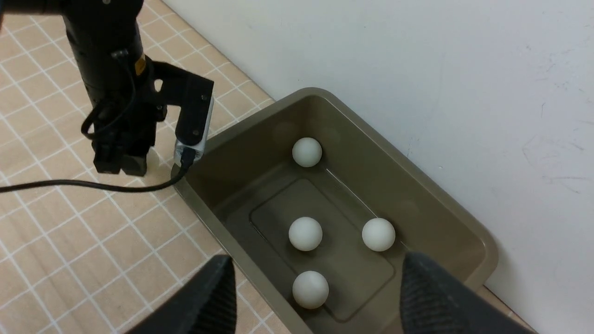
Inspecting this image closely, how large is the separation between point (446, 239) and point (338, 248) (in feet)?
0.42

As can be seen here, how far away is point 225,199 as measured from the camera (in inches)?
20.94

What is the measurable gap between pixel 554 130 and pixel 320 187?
0.943 feet

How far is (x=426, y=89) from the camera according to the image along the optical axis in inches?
16.71

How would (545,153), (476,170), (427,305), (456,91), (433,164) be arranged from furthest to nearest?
(433,164), (476,170), (456,91), (545,153), (427,305)

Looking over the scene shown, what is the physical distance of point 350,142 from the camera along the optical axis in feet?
1.74

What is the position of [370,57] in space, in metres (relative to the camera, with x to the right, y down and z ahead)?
(0.070, -0.127, 0.456)

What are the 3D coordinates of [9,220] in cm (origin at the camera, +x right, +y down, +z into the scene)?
(-34.0, 5.3, 48.3)

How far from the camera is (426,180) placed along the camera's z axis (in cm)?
48.1

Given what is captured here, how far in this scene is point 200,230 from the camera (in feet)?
1.67

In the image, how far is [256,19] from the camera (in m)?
0.57

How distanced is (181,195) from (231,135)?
92 mm

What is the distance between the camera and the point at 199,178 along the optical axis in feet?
1.57

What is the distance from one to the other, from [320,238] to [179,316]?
414 millimetres

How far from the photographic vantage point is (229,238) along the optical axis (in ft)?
1.35

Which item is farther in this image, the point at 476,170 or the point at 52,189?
the point at 52,189

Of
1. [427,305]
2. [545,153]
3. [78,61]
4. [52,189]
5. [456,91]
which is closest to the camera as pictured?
[427,305]

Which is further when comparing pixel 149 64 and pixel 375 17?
pixel 375 17

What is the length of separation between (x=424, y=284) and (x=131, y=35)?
30.7 cm

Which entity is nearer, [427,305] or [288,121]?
[427,305]

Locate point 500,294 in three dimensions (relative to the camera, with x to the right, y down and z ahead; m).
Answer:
(0.236, 0.146, 0.514)

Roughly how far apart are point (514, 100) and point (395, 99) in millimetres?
130

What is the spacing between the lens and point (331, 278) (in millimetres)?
498
